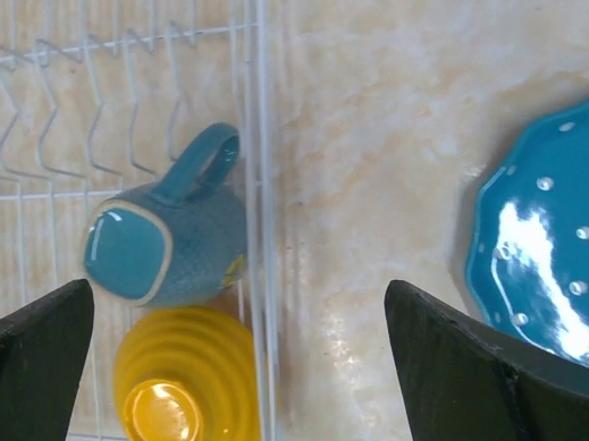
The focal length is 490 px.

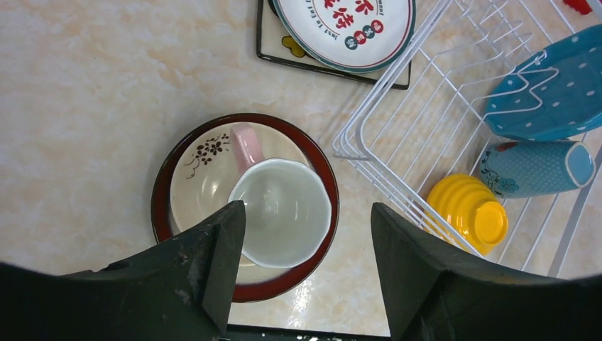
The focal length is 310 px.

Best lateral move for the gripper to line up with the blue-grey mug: right.
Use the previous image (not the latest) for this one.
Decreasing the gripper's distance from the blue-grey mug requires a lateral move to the left.
